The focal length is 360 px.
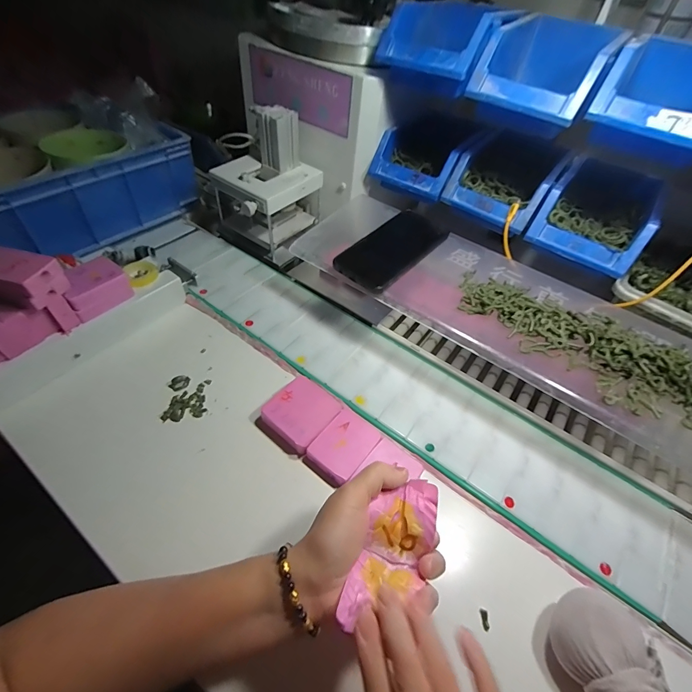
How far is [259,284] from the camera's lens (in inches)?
21.33

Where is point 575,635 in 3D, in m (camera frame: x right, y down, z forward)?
(0.176, 0.222, 0.273)

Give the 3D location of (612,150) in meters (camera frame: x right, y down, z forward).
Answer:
(0.371, -0.273, 0.496)

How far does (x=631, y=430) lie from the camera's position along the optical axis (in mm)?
333

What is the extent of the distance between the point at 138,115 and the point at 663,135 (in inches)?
27.31

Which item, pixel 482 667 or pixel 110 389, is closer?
pixel 482 667

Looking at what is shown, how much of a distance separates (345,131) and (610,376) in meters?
0.47

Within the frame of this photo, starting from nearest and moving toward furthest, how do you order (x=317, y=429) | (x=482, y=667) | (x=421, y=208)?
(x=482, y=667) → (x=317, y=429) → (x=421, y=208)

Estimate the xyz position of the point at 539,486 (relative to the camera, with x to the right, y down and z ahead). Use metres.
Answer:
(0.205, 0.148, 0.377)

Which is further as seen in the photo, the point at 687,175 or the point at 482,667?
the point at 687,175

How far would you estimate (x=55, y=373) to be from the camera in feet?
1.35

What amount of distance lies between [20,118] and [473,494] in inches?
32.71

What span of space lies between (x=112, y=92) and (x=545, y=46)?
1153 millimetres

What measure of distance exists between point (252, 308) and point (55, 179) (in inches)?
11.84

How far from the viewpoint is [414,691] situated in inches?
7.72

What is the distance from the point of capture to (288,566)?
0.792 feet

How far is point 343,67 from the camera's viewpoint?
486 millimetres

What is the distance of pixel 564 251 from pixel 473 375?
0.19m

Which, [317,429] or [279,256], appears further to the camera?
[279,256]

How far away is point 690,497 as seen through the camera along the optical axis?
0.39m

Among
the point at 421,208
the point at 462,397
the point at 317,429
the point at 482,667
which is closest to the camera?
the point at 482,667

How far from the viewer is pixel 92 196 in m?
0.53

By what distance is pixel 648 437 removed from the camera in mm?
329
